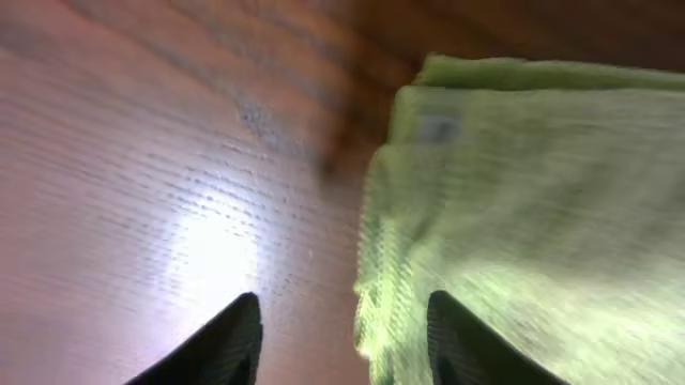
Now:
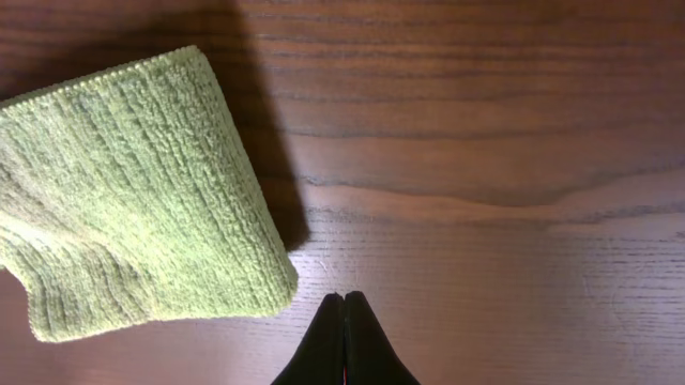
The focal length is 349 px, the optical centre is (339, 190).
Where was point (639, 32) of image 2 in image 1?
out of view
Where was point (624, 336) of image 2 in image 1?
out of view
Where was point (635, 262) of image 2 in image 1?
out of view
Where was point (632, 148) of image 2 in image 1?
out of view
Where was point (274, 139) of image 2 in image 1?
out of view
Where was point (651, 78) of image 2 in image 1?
out of view
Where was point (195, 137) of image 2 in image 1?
out of view
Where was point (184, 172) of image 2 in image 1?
out of view
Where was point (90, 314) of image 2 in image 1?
out of view
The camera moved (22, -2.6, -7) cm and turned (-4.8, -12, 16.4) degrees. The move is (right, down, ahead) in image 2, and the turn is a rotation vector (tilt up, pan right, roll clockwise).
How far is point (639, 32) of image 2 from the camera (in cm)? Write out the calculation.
Match in image 1: out of view, so can't triangulate
Depth ≈ 13.8 cm
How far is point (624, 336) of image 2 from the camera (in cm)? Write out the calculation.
Match in image 1: out of view, so can't triangulate
Depth ≈ 21.1 cm
